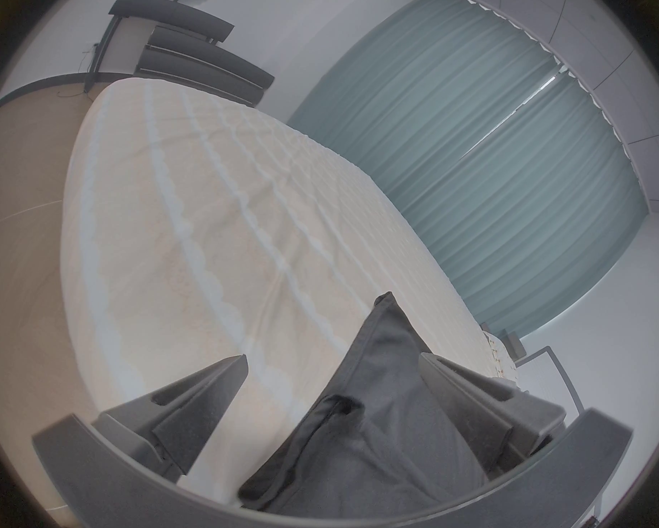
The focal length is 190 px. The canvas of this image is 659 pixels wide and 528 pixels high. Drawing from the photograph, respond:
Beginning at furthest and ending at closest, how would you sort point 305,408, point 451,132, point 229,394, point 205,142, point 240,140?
point 451,132 → point 240,140 → point 205,142 → point 305,408 → point 229,394

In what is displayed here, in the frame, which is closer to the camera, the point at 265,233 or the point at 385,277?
the point at 265,233

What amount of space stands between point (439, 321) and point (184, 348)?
21.35 inches

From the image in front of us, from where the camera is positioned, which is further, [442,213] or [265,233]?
[442,213]

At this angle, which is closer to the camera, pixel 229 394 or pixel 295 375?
pixel 229 394

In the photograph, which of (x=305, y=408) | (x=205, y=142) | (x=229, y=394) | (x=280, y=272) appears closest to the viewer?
(x=229, y=394)

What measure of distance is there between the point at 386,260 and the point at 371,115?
1.689 m

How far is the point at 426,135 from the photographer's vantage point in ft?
4.116

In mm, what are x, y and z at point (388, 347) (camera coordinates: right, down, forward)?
(74, 105, 218)

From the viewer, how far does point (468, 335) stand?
0.655 metres

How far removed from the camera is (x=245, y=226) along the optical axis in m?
0.182

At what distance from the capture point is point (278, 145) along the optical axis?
0.393 meters

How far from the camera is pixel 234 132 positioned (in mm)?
282

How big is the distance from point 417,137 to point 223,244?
1751 millimetres

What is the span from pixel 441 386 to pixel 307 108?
2383 mm

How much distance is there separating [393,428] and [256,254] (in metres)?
0.223

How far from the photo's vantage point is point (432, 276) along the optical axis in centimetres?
73.6

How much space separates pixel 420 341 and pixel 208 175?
15.33 inches

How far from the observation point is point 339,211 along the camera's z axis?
0.386 metres

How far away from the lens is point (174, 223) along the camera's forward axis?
126 mm

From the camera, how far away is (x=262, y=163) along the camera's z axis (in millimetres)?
287

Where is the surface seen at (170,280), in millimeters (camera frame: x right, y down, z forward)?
(-109, 11, 105)

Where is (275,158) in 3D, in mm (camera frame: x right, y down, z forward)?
(-108, -209, 334)
